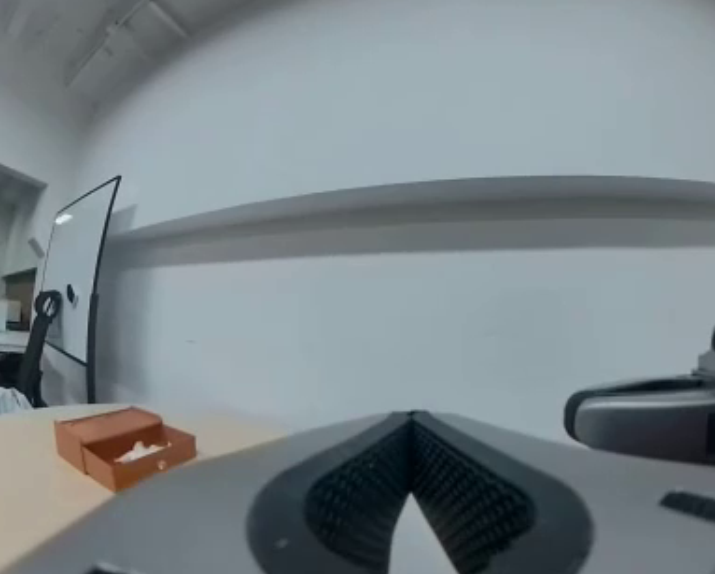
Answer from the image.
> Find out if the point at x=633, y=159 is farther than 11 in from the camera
yes
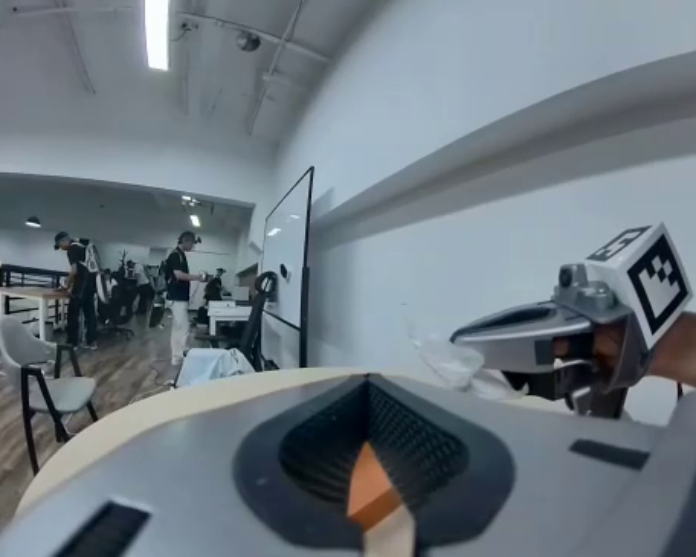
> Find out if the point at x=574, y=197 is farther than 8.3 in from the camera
yes
